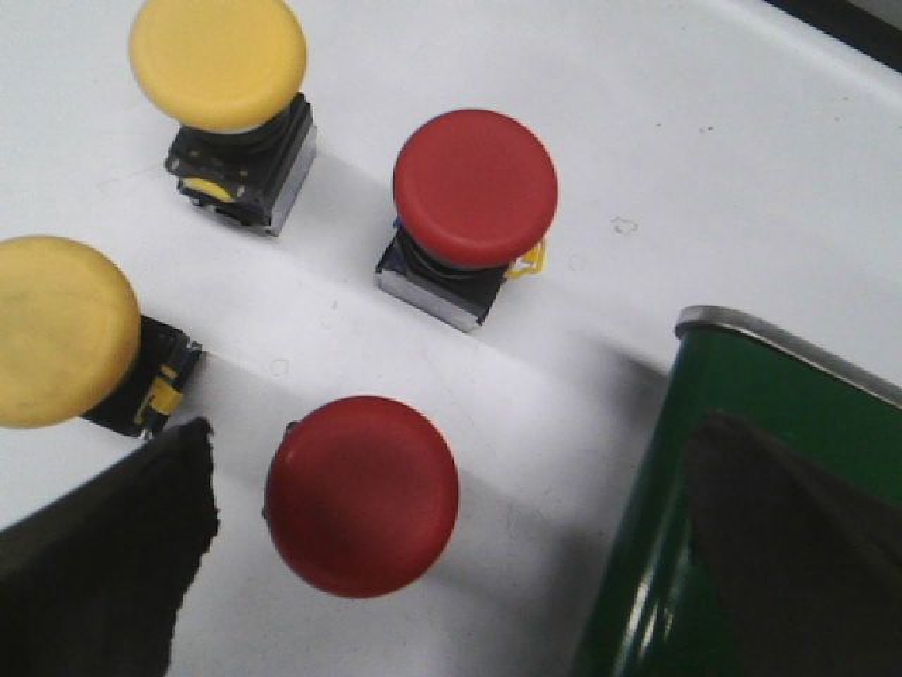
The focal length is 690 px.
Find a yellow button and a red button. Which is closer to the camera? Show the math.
Yellow button: at (71, 316), depth ≈ 13.6 cm
Red button: at (474, 175), depth ≈ 15.7 cm
Compare the depths: 13.6 < 15.7
Answer: yellow button
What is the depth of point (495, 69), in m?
0.25
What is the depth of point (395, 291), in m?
0.22
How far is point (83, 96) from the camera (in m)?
0.22
